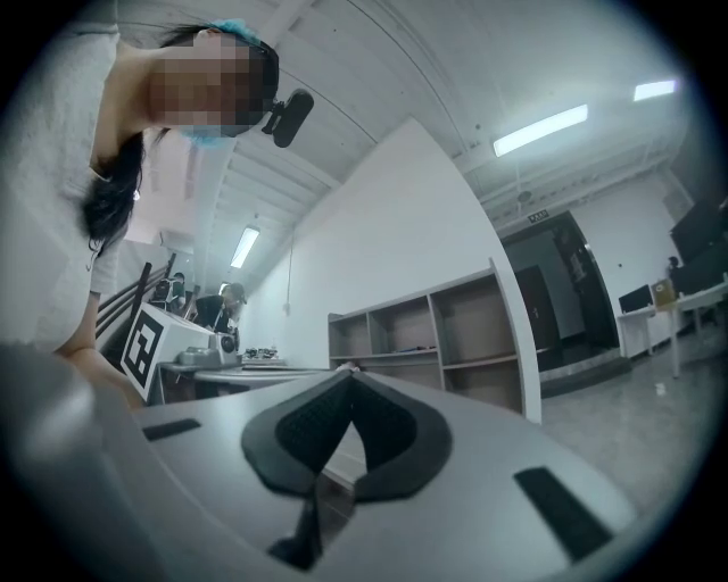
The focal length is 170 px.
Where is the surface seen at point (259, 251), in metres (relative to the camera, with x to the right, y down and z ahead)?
(-1.846, -0.683, 2.800)

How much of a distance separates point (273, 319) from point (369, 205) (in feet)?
6.037

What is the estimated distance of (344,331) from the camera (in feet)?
3.492

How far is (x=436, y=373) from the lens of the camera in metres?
0.649

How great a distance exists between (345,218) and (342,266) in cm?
46.7

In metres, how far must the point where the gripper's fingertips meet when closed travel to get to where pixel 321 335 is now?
1.284

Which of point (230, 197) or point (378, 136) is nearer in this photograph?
point (378, 136)

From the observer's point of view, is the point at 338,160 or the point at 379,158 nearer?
the point at 379,158

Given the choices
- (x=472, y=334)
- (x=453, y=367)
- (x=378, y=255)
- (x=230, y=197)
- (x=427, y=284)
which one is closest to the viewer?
(x=453, y=367)

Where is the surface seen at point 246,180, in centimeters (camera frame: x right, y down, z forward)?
(-134.0, -126.8, 156.3)

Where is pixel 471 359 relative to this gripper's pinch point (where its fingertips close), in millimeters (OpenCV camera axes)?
(404, 203, 430)

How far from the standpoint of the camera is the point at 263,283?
2858 millimetres

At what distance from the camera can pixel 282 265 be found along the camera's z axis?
231.1 cm

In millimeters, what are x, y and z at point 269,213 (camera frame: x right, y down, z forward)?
(-1290, -1061, 2095)

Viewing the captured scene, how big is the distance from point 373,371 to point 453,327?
1.568 ft

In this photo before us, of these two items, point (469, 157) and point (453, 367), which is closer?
point (453, 367)

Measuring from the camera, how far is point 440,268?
0.763 meters

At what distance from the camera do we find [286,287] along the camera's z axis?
2.032 metres

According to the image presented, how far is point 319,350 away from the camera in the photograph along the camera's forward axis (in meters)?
1.293

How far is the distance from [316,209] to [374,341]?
1782 millimetres

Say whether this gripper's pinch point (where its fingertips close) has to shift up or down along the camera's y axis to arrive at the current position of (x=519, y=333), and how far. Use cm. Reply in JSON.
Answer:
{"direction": "down", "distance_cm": 10.7}

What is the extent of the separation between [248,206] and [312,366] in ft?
7.034

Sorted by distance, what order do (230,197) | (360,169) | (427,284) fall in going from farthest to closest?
1. (230,197)
2. (360,169)
3. (427,284)

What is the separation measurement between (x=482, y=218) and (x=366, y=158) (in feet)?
4.424

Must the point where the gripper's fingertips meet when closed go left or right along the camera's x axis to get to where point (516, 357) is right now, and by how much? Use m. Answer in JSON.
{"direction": "right", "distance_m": 0.453}

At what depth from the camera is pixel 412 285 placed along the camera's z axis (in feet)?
2.799

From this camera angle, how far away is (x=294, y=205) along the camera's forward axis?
2052mm
